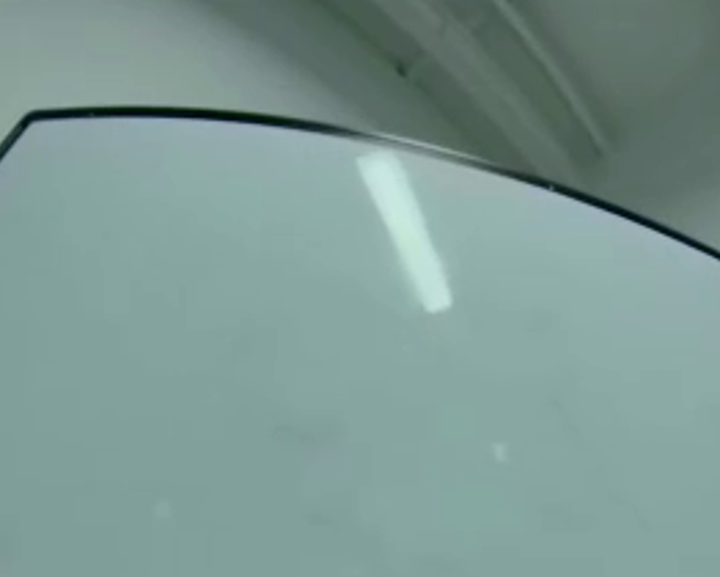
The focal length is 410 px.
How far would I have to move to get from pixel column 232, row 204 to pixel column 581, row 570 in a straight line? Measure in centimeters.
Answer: 42.3 centimeters
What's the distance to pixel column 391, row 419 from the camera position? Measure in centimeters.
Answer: 28.4 centimeters
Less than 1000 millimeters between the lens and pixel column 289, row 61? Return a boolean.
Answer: False
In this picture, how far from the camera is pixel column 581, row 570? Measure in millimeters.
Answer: 224 millimeters
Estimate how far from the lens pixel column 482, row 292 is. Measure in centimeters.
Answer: 37.1 centimeters
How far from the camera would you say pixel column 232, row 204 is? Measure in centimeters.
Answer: 39.1 centimeters
